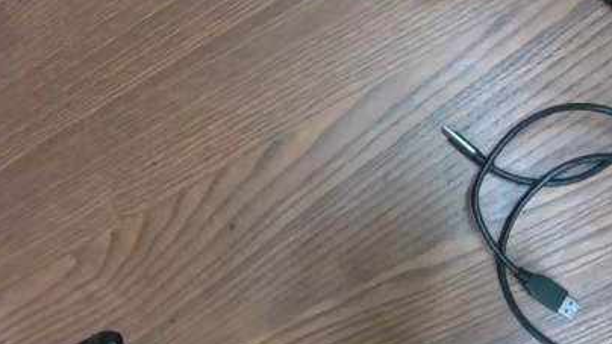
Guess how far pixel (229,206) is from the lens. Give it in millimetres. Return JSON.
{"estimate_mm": 372}
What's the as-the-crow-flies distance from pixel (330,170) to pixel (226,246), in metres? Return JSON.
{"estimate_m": 0.095}
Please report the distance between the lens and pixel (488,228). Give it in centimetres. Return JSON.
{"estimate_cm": 31.9}
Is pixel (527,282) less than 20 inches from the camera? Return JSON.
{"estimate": true}
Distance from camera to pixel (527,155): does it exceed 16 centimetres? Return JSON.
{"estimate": true}
